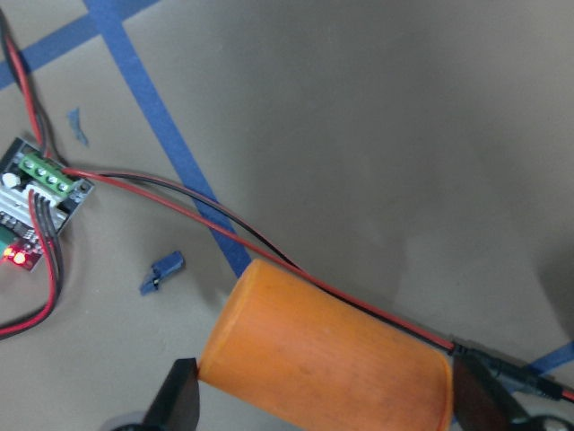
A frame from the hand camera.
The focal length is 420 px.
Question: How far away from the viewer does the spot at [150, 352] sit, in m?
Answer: The spot at [150, 352] sits about 0.197 m away.

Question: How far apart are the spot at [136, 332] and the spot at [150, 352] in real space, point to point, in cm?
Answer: 1.1 cm

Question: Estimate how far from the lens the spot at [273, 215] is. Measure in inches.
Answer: Estimated at 7.5 in.

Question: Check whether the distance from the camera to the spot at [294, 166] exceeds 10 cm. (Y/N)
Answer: Y

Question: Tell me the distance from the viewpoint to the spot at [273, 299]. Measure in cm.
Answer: Roughly 13.7 cm from the viewpoint.

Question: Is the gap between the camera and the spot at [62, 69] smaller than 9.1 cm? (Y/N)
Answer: N

